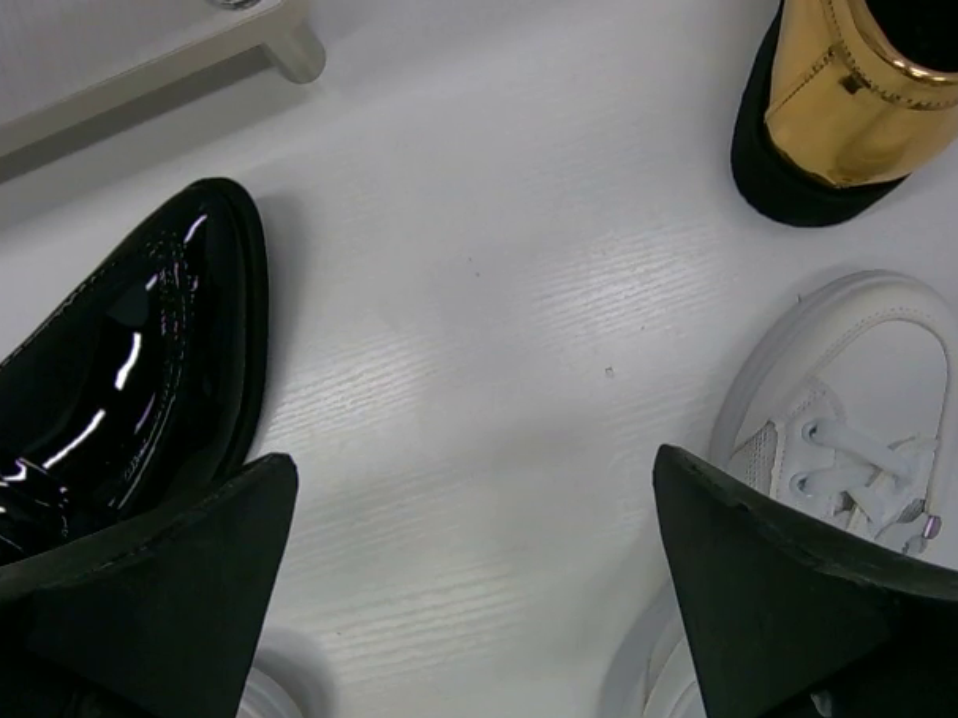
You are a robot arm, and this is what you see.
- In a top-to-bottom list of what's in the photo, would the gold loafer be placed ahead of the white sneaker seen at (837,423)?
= yes
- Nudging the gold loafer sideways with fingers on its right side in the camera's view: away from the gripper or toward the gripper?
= toward the gripper
